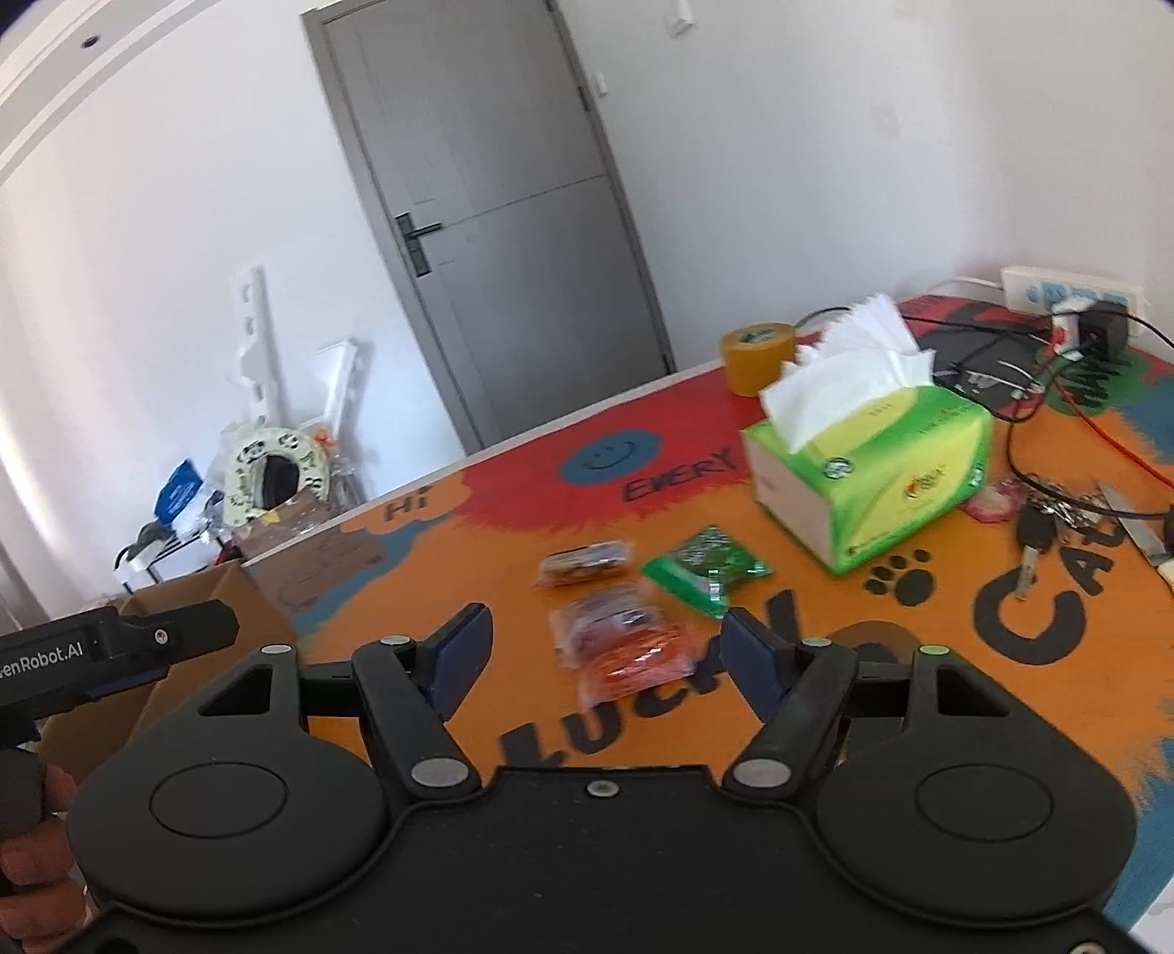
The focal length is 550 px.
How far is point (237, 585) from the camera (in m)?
0.299
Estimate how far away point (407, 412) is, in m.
1.888
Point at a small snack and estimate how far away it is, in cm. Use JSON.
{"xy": [711, 561], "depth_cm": 28.7}
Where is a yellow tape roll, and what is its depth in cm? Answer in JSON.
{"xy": [756, 352], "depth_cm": 48.9}
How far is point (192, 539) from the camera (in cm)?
164.3
